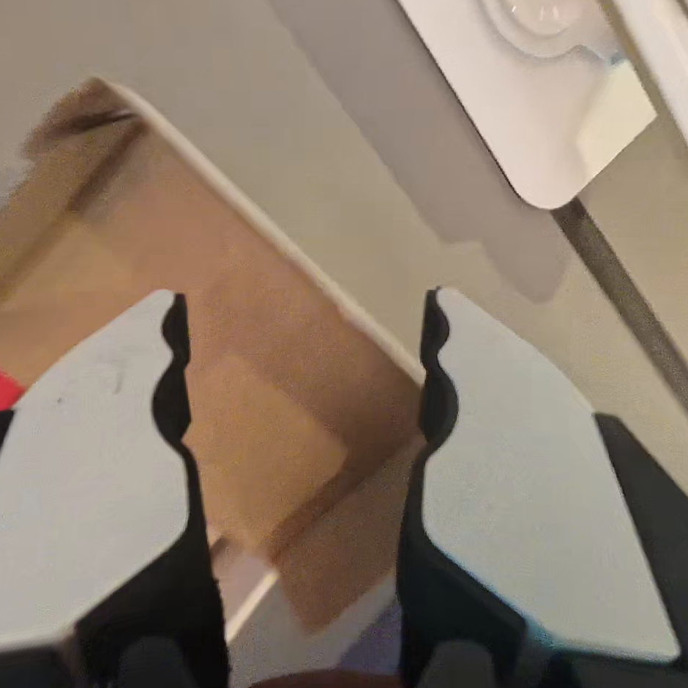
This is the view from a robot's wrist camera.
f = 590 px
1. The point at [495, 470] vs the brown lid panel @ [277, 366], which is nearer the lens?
point at [495, 470]
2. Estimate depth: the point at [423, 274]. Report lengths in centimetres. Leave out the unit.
32.9
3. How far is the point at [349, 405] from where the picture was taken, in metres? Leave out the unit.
0.216
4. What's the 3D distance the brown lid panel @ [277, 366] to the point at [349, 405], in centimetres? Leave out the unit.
3.0
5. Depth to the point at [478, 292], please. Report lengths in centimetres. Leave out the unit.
34.5
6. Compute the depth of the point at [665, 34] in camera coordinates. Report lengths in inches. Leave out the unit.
8.2
